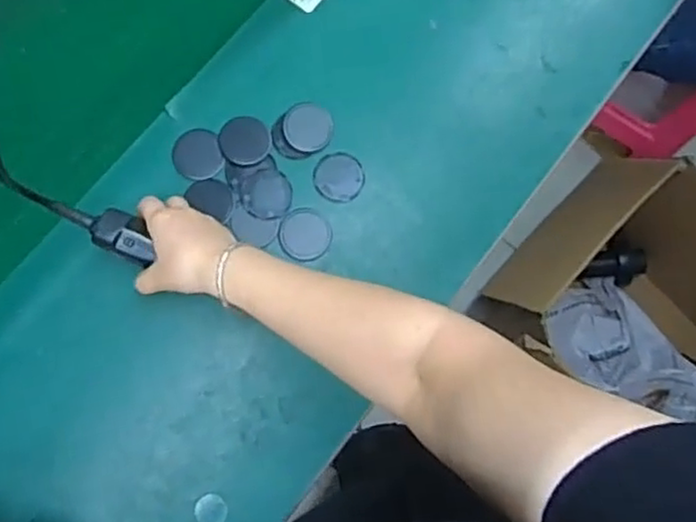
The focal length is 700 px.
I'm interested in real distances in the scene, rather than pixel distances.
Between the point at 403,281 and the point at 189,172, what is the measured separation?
0.236 metres

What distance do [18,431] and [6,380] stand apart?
0.047m

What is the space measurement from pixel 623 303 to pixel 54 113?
114.8 centimetres

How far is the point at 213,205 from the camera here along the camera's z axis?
26.75 inches

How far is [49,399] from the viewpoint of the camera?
646 millimetres

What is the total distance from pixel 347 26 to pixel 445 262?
26.7 centimetres

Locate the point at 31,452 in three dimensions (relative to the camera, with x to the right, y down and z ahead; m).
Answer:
(-0.286, 0.173, 0.638)

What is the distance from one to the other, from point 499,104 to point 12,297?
517 mm

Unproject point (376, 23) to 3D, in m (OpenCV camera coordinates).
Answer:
(0.030, -0.251, 0.730)

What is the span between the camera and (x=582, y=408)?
33.2 centimetres

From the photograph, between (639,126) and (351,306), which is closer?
(351,306)

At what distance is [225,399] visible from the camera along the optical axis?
2.163 ft

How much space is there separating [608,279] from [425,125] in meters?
0.854

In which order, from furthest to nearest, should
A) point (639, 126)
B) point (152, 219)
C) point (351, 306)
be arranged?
point (639, 126) → point (152, 219) → point (351, 306)

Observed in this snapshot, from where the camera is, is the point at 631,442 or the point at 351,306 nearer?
the point at 631,442

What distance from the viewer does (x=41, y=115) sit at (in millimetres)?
680

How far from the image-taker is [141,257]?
61.1 cm

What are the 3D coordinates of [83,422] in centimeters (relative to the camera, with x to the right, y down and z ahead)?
(-24.2, 14.8, 64.7)

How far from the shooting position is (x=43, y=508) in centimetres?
63.3

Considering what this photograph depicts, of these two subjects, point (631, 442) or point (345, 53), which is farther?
point (345, 53)

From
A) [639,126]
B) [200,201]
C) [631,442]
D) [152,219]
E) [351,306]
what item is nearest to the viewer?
[631,442]

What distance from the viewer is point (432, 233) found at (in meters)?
0.703

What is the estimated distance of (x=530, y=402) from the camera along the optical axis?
346mm
